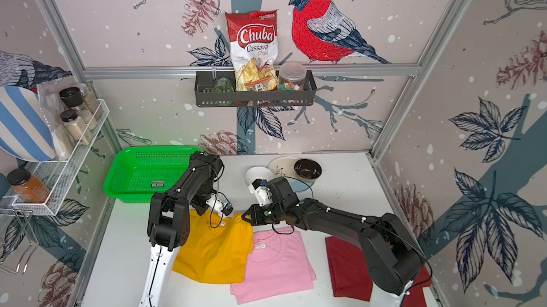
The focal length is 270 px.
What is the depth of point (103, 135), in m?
1.130
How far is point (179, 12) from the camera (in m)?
0.835
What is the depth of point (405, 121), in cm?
108.1
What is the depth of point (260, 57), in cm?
85.6
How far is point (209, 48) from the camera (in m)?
0.925
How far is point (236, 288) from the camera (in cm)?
83.5
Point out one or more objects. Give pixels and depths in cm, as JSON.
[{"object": "blue striped plate", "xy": [14, 117], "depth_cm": 67.8}, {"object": "green glass jar", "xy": [221, 83], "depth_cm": 91.5}, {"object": "orange spice jar", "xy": [29, 189], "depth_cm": 62.4}, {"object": "clear plastic bag", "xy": [49, 91], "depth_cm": 71.8}, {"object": "clear lidded candy jar", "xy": [292, 74], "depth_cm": 83.2}, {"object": "Chuba cassava chips bag", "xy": [253, 35], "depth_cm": 80.2}]
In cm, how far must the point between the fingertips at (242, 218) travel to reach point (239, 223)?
2.1
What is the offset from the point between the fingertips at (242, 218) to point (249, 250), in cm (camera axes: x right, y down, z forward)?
2.3, 10.6, -1.6
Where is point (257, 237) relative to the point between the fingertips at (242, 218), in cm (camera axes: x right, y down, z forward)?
5.6, 7.9, 6.0
